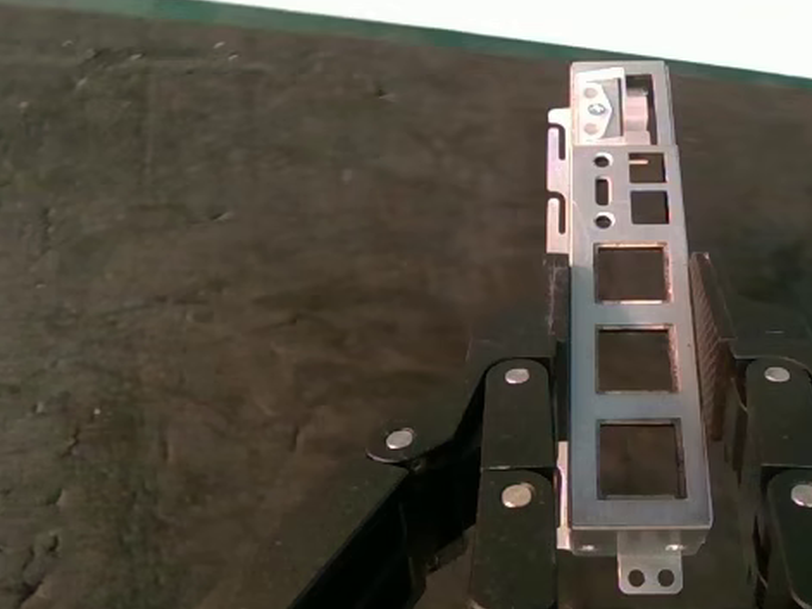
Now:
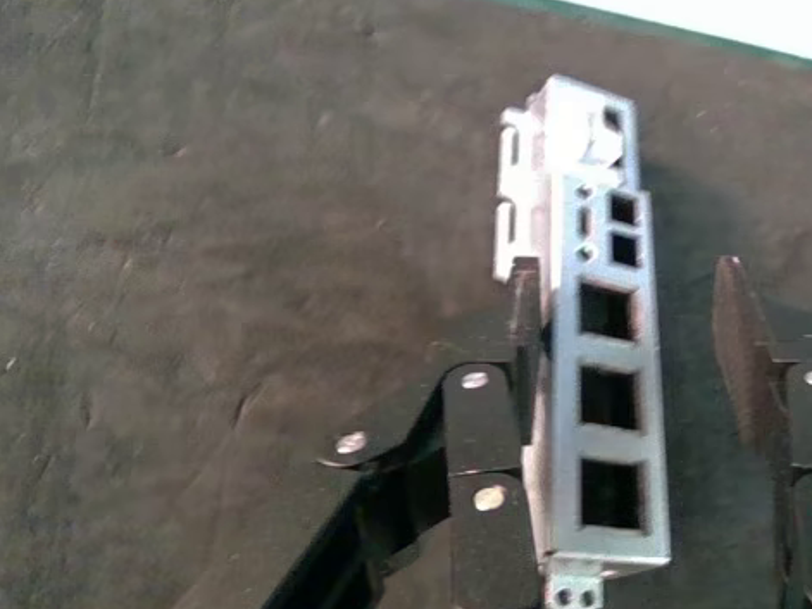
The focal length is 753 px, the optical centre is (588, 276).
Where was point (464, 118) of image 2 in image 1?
[474, 162]
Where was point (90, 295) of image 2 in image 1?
[158, 348]
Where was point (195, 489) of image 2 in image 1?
[263, 512]
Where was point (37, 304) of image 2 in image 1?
[114, 359]
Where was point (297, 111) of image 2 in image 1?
[324, 169]
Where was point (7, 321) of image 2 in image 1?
[90, 376]
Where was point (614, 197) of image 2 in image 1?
moved
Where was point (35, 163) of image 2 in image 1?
[102, 235]
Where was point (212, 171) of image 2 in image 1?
[254, 230]
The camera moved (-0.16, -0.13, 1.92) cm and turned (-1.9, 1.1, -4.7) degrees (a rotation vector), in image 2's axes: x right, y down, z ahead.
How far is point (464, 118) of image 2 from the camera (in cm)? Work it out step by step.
In image 1: (474, 162)
Lens distortion: small
Corrected for the turn = (474, 162) rotated by (1.9, -1.1, 4.7) degrees = (469, 126)
Disparity in y = 126 - 118 = 8 px, too small to triangulate
Depth ≈ 21.6 cm
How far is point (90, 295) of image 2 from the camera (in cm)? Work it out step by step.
In image 1: (158, 348)
Lens distortion: small
Corrected for the turn = (158, 348) rotated by (1.9, -1.1, 4.7) degrees = (136, 287)
Disparity in x = 136 - 90 = 46 px
Pixels from centre = 136 - 588 = -452 px
Depth = (focal length · move right - pixels from centre · move ahead) / disparity = (753 · (-0.16) - (-452) · 1.92) / 46 = (-120.48 - (-867.84)) / 46 = 747.36 / 46 = 16.2 cm
